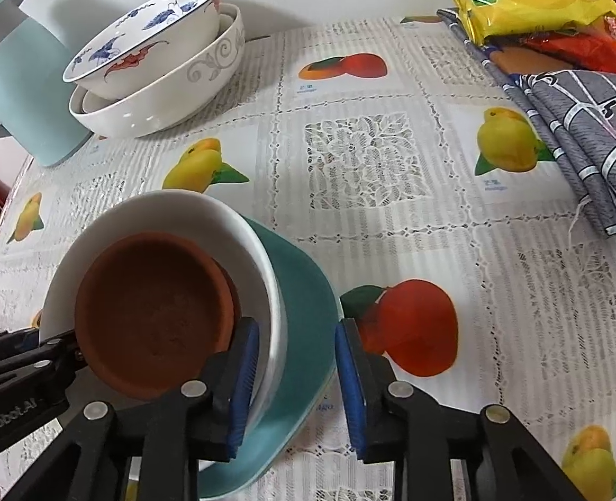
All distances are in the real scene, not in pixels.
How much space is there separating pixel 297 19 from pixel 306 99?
0.178 meters

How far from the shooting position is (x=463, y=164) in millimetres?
200

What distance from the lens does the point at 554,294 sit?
15.0 centimetres

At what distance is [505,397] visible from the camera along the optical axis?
134 mm

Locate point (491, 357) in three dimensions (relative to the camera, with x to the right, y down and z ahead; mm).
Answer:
(96, 56, 145)

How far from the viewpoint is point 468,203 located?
18.7cm

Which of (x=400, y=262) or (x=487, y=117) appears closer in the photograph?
(x=400, y=262)

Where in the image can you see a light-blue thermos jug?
(20, 80)

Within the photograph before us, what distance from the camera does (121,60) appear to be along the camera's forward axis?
18.6 cm

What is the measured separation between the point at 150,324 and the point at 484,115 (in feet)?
0.863

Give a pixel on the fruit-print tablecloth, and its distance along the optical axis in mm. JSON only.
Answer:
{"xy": [396, 180], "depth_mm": 203}

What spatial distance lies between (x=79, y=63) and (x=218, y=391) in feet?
1.171

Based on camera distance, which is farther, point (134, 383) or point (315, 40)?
point (315, 40)

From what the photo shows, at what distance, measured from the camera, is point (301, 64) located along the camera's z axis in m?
0.286

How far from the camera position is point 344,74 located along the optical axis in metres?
0.264

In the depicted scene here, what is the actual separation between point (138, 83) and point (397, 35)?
26.7cm

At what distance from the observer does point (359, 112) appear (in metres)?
0.236

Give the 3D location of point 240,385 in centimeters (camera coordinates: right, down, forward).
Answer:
(-1.7, 3.5, 7.8)

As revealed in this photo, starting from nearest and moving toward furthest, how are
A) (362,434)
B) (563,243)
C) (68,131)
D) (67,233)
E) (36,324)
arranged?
(362,434)
(563,243)
(36,324)
(67,233)
(68,131)
